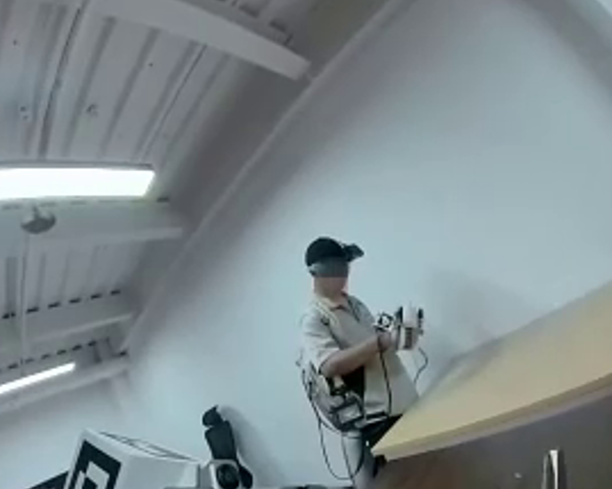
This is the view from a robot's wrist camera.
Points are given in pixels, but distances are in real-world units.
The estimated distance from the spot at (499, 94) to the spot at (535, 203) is 0.57 m.
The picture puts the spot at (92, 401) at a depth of 4.04 m.
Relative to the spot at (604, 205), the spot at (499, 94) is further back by 0.27 m.
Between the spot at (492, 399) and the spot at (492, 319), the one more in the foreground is the spot at (492, 399).
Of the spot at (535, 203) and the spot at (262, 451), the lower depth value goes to the spot at (535, 203).
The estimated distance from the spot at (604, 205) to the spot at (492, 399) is 1.12 m.
